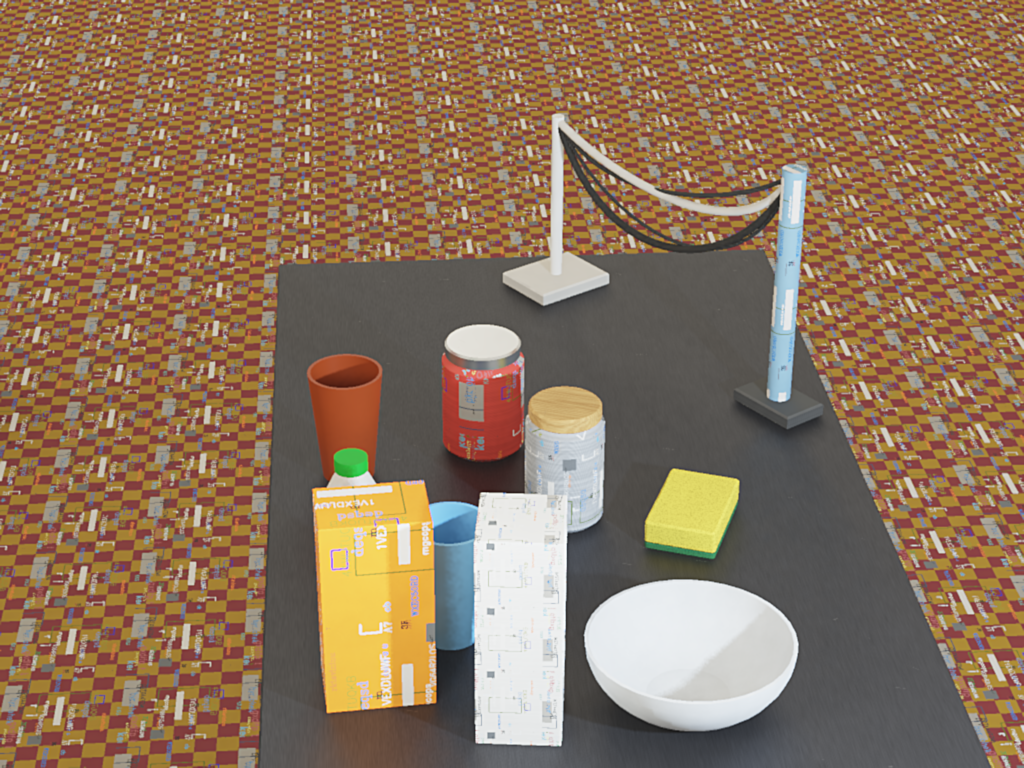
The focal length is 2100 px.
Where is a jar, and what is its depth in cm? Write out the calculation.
Pixel: (483, 393)
Opposite edges: (483, 325), (483, 461)
Size in pixels = 461 - 325 = 136 px
True size ≈ 13.6 cm
Distance = focal length × true size / size in pixels = 2100 × 13.6 / 136 = 210.0 cm
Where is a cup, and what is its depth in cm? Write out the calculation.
Pixel: (345, 406)
Opposite edges: (315, 419), (378, 413)
Size in pixels = √((378 - 315)² + (419 - 413)²) = 63 px
True size ≈ 6.1 cm
Distance = focal length × true size / size in pixels = 2100 × 6.1 / 63 = 203.3 cm
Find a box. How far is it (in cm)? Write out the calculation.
Pixel: (375, 595)
Opposite edges: (371, 484), (382, 707)
Size in pixels = √((382 - 371)² + (707 - 484)²) = 223 px
True size ≈ 19.2 cm
Distance = focal length × true size / size in pixels = 2100 × 19.2 / 223 = 180.8 cm
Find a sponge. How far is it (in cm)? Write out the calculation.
Pixel: (691, 514)
Opposite edges: (653, 506), (730, 520)
Size in pixels = √((730 - 653)² + (520 - 506)²) = 78 px
True size ≈ 7.3 cm
Distance = focal length × true size / size in pixels = 2100 × 7.3 / 78 = 196.5 cm
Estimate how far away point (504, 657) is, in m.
1.679
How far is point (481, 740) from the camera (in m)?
1.720
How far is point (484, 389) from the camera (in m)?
2.073
